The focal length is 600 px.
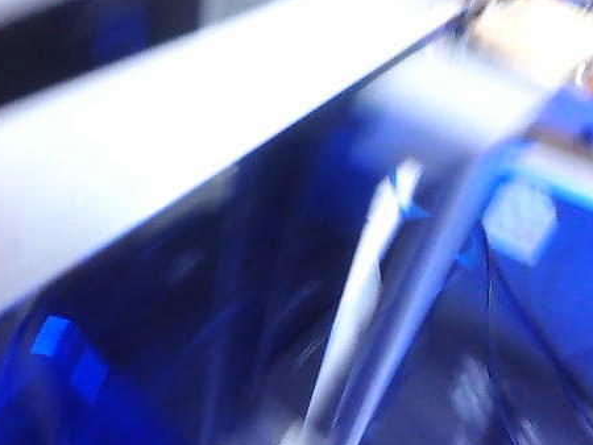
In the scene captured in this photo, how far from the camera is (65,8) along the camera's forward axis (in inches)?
5.24

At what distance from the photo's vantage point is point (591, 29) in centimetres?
68.2

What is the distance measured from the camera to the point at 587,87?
62.3 cm

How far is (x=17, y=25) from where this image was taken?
0.12 m

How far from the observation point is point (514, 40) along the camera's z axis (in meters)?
0.62

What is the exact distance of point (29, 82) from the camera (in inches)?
5.20

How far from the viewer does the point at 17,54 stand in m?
0.13

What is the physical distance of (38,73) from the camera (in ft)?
0.44

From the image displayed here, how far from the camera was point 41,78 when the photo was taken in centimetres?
13.4
